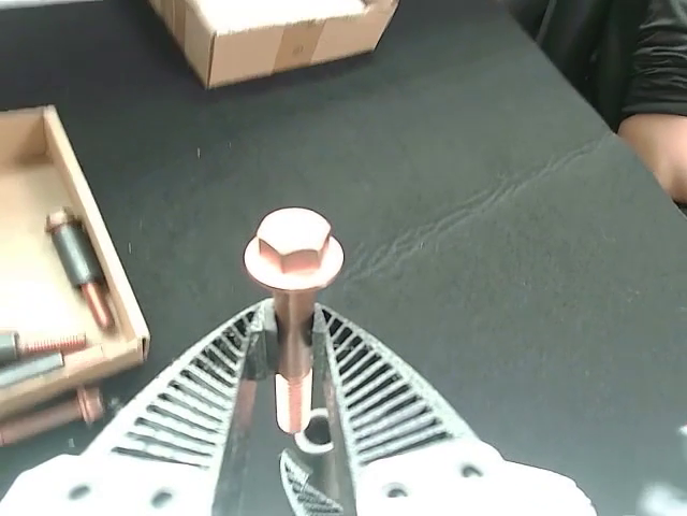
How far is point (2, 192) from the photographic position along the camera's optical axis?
359 mm

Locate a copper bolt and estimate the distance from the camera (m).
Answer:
(293,249), 0.104 m

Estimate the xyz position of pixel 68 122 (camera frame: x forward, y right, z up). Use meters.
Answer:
(0.415, -0.236, 0.113)

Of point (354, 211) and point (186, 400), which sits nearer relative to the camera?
point (186, 400)

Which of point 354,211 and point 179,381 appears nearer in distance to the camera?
point 179,381

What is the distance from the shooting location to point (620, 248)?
501mm

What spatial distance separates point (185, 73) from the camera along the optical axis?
0.485m

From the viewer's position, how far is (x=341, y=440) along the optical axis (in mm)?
93

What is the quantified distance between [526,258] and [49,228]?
15.43 inches

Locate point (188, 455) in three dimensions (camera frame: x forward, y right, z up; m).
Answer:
(0.085, -0.027, -0.035)

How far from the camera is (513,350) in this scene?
1.270ft

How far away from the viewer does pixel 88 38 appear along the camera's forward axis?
1.554ft

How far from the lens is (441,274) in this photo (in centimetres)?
42.0

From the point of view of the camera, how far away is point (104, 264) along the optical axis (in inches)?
12.08

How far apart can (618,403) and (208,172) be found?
38.5 centimetres

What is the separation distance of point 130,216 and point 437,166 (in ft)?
0.980

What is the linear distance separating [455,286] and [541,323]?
78mm

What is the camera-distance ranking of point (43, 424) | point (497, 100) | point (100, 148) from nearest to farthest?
point (43, 424) < point (100, 148) < point (497, 100)
